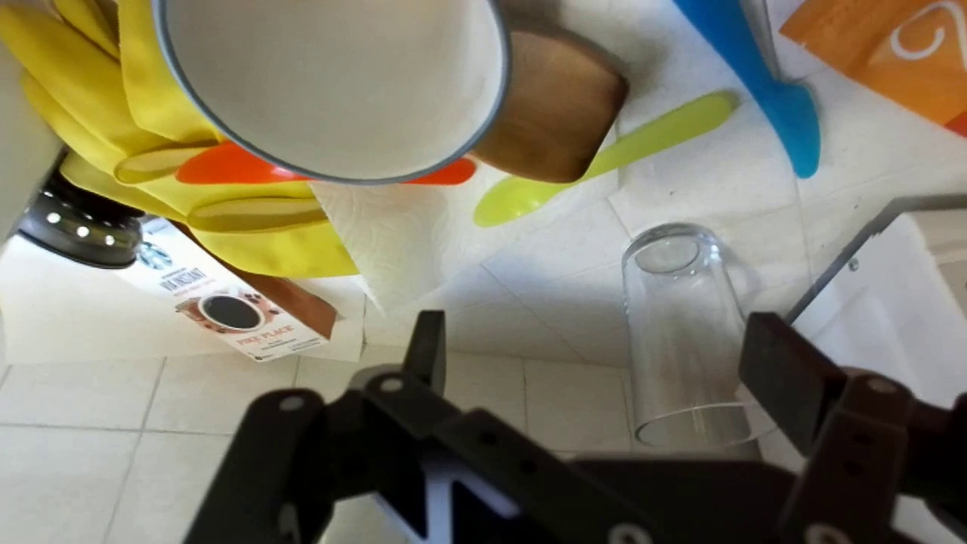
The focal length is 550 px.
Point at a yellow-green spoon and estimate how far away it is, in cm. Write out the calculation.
Position in the image: (627, 153)
Endpoints: (473, 214), (738, 99)
Size in the image = sqrt((738 - 473)**2 + (214 - 99)**2) = 289 px
Physical size ~ 16.0 cm
Depth = focal length * physical size / size in the image = 550 * 16.0 / 289 = 30.4 cm
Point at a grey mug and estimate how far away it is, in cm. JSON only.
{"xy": [332, 84], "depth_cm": 17.8}
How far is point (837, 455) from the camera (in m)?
0.087
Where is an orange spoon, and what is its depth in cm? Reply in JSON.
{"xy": [235, 166], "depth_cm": 25.4}
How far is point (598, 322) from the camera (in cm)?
49.7
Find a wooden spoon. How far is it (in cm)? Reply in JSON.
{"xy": [559, 106], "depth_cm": 26.6}
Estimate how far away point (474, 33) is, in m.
0.163
